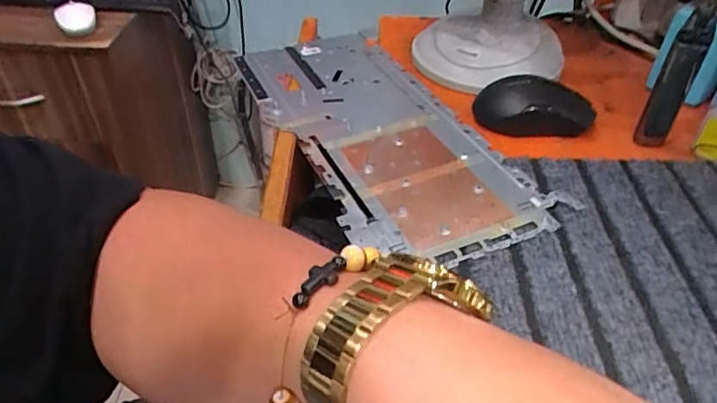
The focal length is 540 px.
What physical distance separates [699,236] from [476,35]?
304mm

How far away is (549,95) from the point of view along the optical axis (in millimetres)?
470

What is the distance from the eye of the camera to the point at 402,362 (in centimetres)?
15.1

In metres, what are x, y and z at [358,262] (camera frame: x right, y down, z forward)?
(0.000, 0.022, 0.196)

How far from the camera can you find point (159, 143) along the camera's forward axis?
1067 millimetres

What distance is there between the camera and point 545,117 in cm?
46.9

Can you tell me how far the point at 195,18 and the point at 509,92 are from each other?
4.022 feet

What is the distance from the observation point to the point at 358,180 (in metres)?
0.41

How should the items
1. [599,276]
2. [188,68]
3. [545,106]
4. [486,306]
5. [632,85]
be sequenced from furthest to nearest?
1. [188,68]
2. [632,85]
3. [545,106]
4. [599,276]
5. [486,306]

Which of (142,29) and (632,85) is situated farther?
(142,29)

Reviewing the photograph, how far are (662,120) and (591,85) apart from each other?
0.12m

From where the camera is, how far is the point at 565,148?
47.7 cm

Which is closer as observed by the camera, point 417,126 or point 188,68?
point 417,126

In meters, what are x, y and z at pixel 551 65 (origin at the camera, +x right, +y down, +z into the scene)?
(0.204, -0.144, 0.569)

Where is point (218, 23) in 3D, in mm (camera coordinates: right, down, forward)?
(-362, -461, 1390)

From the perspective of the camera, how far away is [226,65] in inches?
54.79

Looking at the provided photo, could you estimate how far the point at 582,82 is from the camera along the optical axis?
0.57 m

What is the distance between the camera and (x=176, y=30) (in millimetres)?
1193

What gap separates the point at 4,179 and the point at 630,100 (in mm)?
533

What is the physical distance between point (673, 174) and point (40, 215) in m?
0.44

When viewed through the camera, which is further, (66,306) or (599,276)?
(599,276)

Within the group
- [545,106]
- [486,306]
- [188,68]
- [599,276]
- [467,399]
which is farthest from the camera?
[188,68]

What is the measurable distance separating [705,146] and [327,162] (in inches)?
12.30
